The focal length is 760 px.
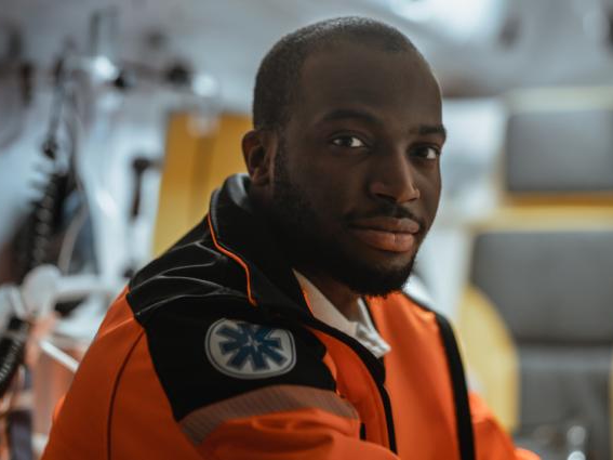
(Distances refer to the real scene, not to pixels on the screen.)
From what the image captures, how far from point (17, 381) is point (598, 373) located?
1.38 meters

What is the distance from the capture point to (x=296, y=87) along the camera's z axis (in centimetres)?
63

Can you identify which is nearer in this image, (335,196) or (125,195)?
(335,196)

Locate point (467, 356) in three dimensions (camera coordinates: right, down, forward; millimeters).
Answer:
(390, 307, 1846)

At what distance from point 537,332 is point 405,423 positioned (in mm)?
1247

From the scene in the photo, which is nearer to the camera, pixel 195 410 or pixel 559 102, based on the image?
pixel 195 410

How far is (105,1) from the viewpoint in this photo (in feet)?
3.70

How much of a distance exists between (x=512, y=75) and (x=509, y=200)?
0.68m

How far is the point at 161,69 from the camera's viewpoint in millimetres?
1397

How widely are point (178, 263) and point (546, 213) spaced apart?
5.00 ft

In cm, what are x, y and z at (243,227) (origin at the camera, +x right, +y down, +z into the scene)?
(-5, 0, 66)

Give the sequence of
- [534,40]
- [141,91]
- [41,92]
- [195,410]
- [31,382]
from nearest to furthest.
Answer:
[195,410] → [31,382] → [41,92] → [141,91] → [534,40]

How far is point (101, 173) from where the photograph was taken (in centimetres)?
129

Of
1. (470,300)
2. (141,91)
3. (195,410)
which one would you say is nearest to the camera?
(195,410)

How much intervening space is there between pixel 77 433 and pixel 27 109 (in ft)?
2.08

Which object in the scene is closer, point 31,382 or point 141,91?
point 31,382

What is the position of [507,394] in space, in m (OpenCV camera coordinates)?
(0.48, 0.39, 1.81)

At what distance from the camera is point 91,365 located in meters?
0.61

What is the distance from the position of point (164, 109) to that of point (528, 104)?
106cm

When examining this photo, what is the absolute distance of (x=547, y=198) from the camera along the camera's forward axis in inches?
78.5

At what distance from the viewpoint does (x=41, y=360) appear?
3.08ft

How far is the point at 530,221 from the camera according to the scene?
1973 millimetres

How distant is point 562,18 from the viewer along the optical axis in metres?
2.16
